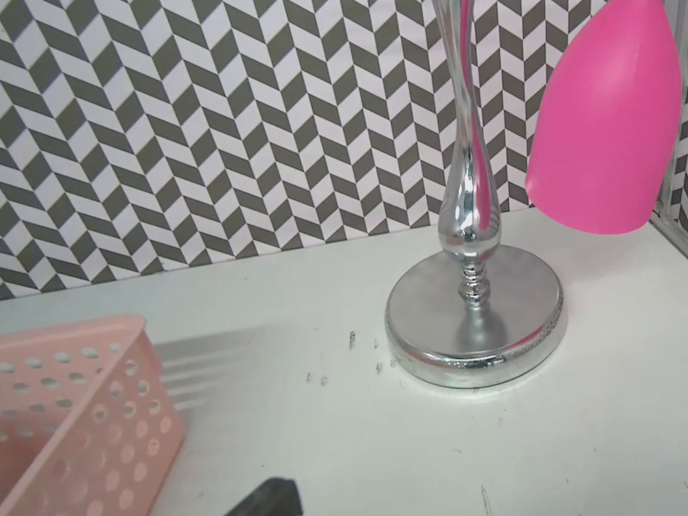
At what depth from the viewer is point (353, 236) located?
0.522 meters

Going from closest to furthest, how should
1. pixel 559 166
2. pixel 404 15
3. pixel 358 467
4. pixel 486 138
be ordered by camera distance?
pixel 559 166 → pixel 358 467 → pixel 404 15 → pixel 486 138

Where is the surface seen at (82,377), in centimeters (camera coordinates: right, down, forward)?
(-14.9, 6.7, 32.8)

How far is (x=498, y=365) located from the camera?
0.941 ft

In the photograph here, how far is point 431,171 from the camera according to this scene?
47.7 centimetres

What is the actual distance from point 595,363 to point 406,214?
0.276 meters

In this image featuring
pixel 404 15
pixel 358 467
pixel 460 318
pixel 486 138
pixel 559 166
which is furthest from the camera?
pixel 486 138

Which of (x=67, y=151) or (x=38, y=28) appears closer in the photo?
(x=38, y=28)

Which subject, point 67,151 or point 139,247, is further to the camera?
point 139,247

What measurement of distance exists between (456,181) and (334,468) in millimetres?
189

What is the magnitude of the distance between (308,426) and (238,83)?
30.8 cm

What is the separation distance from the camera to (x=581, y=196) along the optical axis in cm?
20.8

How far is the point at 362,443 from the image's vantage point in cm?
28.9

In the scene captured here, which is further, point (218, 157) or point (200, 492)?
point (218, 157)

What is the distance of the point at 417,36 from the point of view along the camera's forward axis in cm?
41.7

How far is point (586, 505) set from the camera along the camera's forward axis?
0.698ft

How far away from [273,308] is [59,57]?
275 mm

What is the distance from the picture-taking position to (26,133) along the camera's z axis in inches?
19.73

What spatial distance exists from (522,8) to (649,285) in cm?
27.9

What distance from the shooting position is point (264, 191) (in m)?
0.507

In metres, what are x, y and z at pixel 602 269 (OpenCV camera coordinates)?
(0.233, 0.011, 0.350)

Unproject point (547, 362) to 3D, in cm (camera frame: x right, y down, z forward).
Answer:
(14.8, 7.3, 29.4)

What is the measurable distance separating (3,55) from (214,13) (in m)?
0.175
